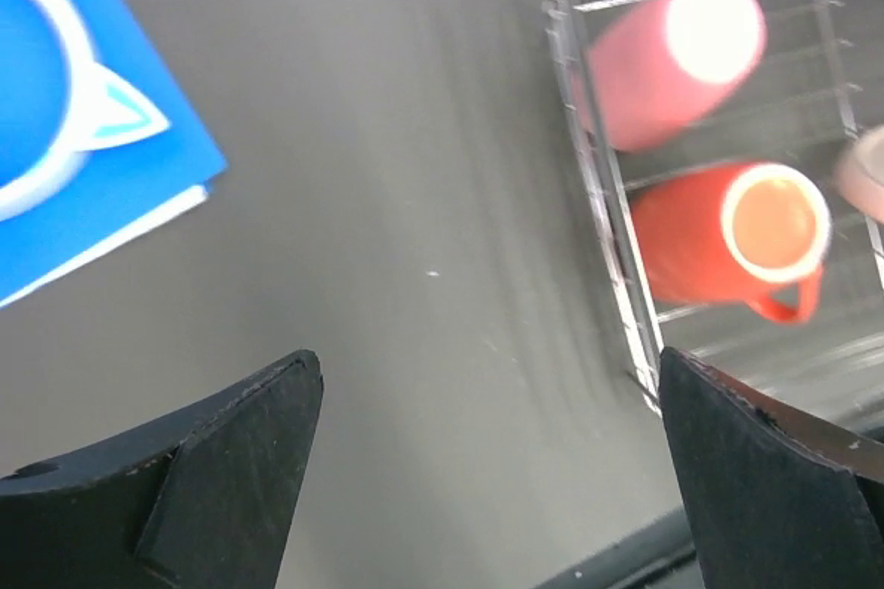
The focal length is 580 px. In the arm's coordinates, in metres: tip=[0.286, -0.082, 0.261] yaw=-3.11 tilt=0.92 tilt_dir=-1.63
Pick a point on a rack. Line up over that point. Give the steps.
Rack: at (857, 57)
Spot straight below the gripper: (449, 334)
Gap right in the picture ≈ 0.305 m
Gap up in the picture ≈ 0.206 m
Picture right, in the arm's axes = (cos(yaw), sin(yaw)) = (cos(-3.11), sin(-3.11)) = (-1.000, -0.032)
Picture up, in the arm's axes = (-sin(yaw), cos(yaw)) = (0.032, -1.000)
Move = gap right × picture right + gap up × picture up = 0.305 × (-1.000, -0.032) + 0.206 × (0.032, -1.000) = (-0.298, -0.216) m
Target = tip + move = (0.286, -0.082) + (-0.298, -0.216) = (-0.012, -0.298) m
Distance to move = √((-0.298)² + (-0.216)²) = 0.368 m
Lined up to begin with (within 0.02 m)? 0.368 ≥ 0.02, so no
